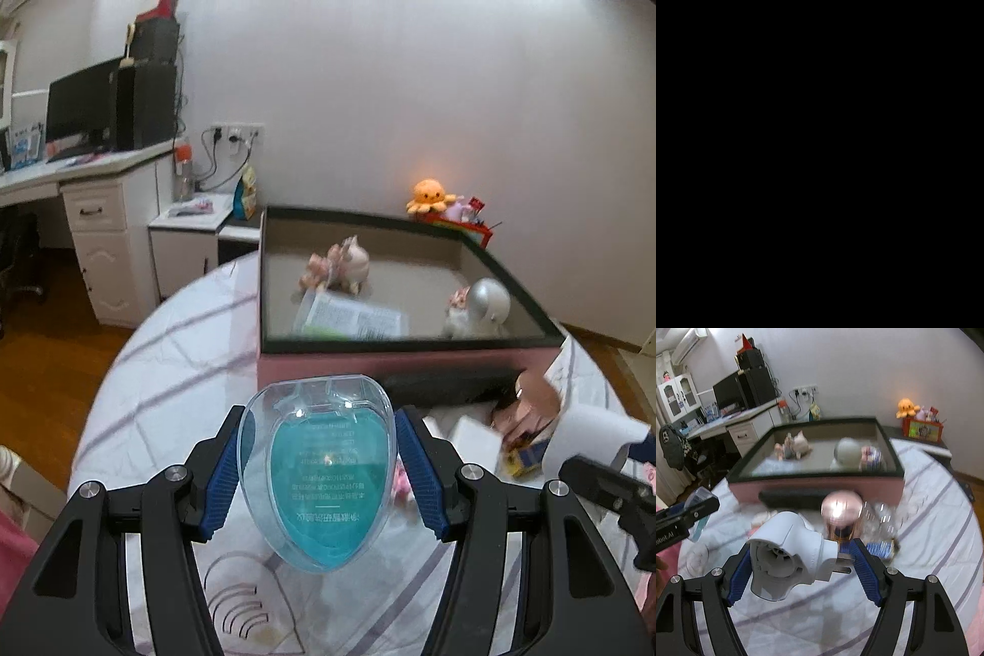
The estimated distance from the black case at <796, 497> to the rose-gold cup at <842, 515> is 77 millimetres.
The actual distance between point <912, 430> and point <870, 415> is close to 406 millimetres.
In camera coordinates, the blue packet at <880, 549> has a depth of 155 millimetres.
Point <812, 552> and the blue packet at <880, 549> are 105 millimetres apart.
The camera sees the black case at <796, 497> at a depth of 209 millimetres.
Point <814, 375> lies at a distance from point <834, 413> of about 412 millimetres.
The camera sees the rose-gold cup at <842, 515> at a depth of 157 millimetres.
